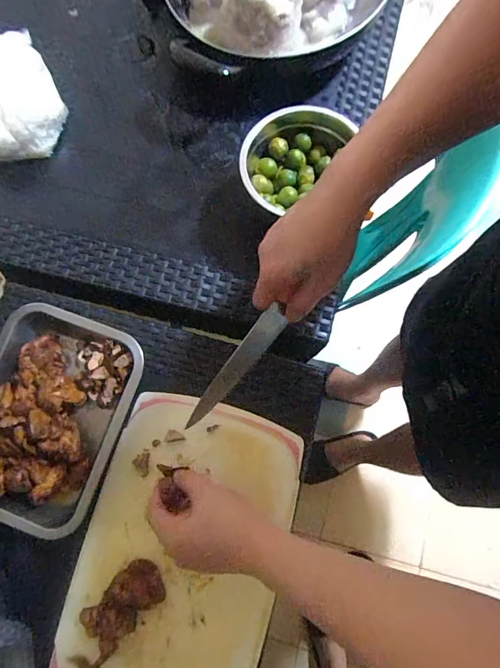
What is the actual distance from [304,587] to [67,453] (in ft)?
0.991

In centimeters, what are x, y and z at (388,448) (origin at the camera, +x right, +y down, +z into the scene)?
(34.1, 28.7, 98.4)

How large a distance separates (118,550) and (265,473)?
0.664ft

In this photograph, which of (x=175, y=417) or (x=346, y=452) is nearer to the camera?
(x=175, y=417)

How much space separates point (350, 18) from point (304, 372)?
0.554 m

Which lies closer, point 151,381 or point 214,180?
point 151,381

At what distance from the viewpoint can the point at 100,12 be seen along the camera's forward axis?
26.82 inches

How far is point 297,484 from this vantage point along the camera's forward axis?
473 millimetres

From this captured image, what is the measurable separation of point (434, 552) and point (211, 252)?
116.5 centimetres

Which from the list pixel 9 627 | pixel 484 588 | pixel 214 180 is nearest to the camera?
pixel 9 627

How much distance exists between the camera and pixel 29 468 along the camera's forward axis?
1.448 feet

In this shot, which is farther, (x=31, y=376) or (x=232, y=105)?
(x=232, y=105)

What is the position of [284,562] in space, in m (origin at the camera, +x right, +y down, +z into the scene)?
(0.029, 0.197, 0.328)

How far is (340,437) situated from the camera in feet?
3.949

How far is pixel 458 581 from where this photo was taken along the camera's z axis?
112.6 cm

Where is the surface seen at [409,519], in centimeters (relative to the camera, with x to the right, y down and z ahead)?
(50.1, 59.1, 124.5)

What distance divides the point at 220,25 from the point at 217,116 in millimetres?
140

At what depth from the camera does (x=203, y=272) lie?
0.551m

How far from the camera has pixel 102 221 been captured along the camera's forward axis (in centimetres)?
56.3

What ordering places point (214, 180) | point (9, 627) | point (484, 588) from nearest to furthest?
1. point (9, 627)
2. point (214, 180)
3. point (484, 588)

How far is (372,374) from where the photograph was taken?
3.628 feet

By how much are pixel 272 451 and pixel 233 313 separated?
190 millimetres

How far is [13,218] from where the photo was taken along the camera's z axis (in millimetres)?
556
